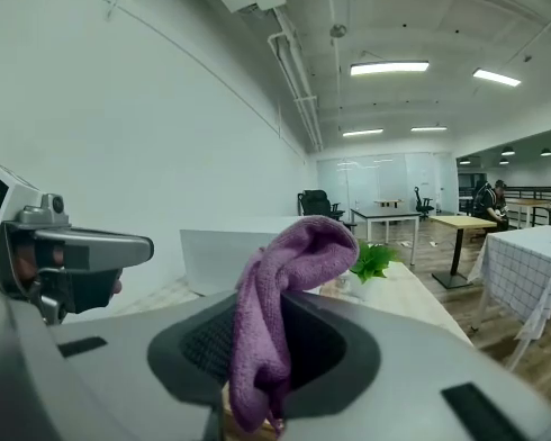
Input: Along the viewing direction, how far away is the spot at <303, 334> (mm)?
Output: 82 mm
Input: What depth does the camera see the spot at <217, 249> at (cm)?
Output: 49.1 cm
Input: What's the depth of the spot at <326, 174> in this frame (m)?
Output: 5.426 m
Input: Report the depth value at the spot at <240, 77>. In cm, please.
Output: 142.2 cm
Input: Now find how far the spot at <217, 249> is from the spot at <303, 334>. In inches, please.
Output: 17.7 in
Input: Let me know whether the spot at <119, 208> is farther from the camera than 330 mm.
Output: yep
